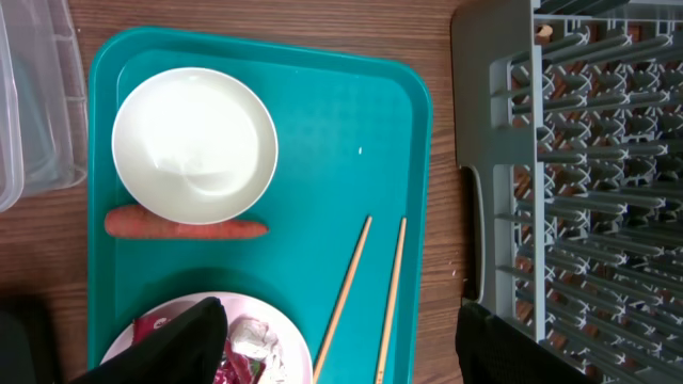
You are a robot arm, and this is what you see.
### I need to line up with the teal tray seen at (347,101). How far sideways? Use centimeters.
The TCP must translate sideways to align with the teal tray seen at (347,101), by 0.5 cm right.

### Would the tool's pointing direction hit within 5 cm of the white bowl seen at (195,137)? Answer yes or no.
No.

### How far is the plate seen at (242,305) displaced sideways from the gripper fingers? Use centimeters.
The arm's lateral step to align the jaws with the plate seen at (242,305) is 9.0 cm left.

